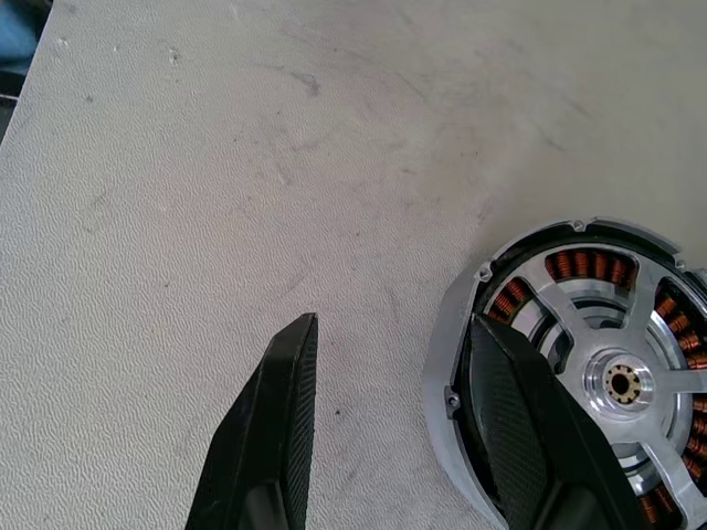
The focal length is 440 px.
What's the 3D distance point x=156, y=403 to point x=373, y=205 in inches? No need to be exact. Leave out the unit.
4
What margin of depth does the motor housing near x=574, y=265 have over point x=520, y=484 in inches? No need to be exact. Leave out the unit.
2
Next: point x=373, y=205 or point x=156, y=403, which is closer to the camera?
point x=156, y=403
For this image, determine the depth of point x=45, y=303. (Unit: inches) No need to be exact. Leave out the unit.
5
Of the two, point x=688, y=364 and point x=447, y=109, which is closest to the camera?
point x=688, y=364
